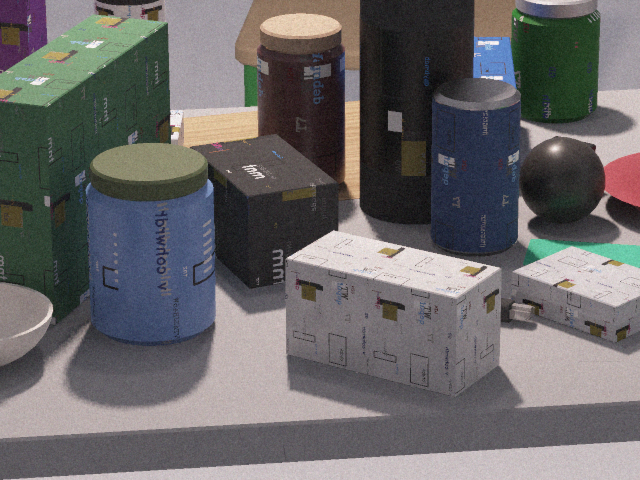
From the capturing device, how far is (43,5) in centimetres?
220.2

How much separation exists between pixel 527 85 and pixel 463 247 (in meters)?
0.319

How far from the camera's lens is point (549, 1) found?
2.222 metres

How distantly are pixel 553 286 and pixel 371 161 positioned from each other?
24.1 centimetres

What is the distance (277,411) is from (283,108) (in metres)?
0.402

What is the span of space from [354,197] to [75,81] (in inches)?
12.81

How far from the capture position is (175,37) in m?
5.428

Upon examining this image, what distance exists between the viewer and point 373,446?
1.726 metres

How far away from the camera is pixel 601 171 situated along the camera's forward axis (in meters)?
2.018

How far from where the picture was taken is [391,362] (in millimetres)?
1764

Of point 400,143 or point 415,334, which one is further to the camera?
point 400,143

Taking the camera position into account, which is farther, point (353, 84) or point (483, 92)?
point (353, 84)

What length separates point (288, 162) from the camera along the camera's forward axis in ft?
6.430

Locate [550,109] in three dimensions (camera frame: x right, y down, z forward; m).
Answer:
(0.197, -0.111, 2.250)

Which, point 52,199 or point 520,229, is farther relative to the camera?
point 520,229

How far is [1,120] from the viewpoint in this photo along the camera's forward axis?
5.953 ft

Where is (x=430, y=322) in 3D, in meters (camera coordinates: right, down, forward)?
(0.073, 0.054, 1.737)

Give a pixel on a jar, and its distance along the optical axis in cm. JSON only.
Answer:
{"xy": [151, 244], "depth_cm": 179.2}
